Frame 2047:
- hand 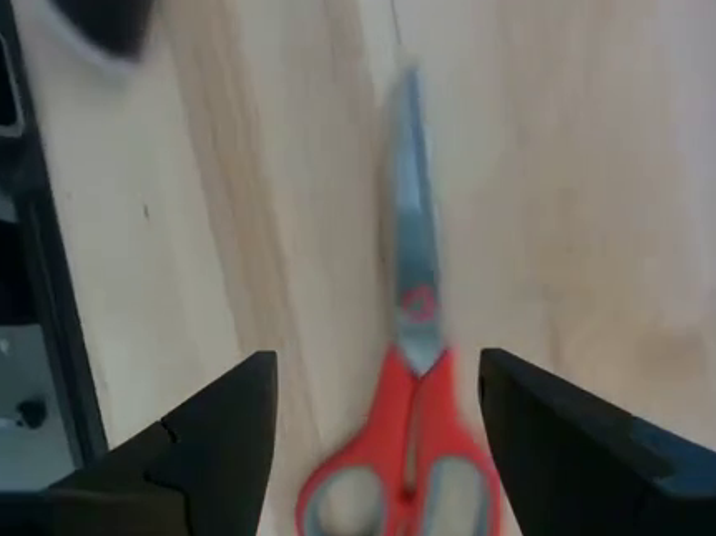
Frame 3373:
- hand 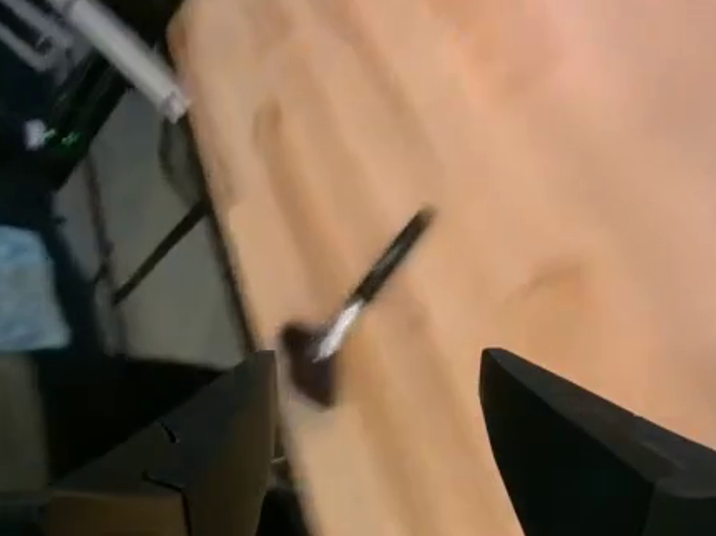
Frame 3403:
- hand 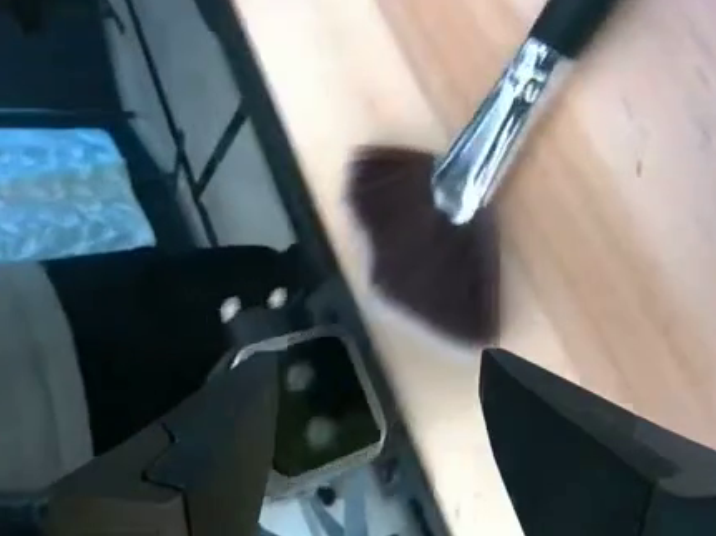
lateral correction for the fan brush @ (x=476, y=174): 0.024 m to the right
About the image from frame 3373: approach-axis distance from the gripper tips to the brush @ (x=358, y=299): 0.222 m
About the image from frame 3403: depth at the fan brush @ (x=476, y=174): 0.135 m
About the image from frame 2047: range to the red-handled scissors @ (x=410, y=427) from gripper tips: 0.092 m
